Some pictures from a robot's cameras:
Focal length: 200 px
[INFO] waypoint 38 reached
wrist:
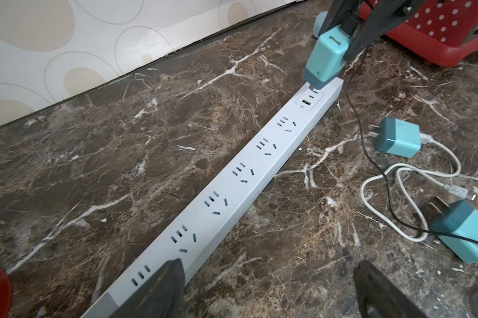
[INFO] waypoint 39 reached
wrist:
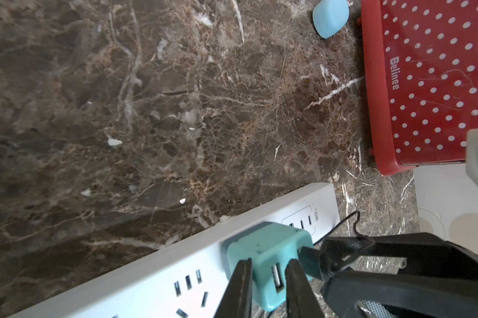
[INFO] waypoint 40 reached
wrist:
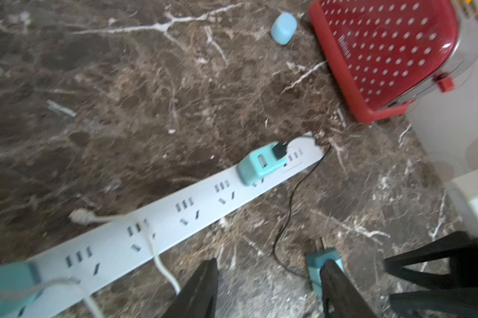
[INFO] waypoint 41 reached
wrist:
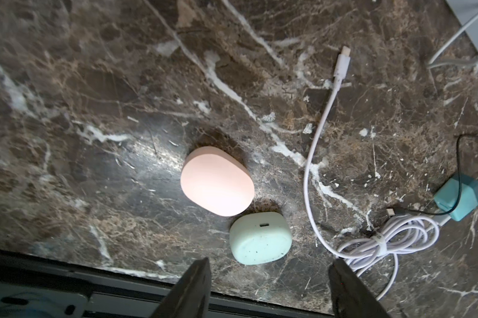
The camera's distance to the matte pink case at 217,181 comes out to 15.2 centimeters.
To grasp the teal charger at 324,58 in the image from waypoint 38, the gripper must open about 3.4 centimeters.
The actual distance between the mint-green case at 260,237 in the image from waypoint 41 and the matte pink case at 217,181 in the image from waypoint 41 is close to 6.4 centimeters.
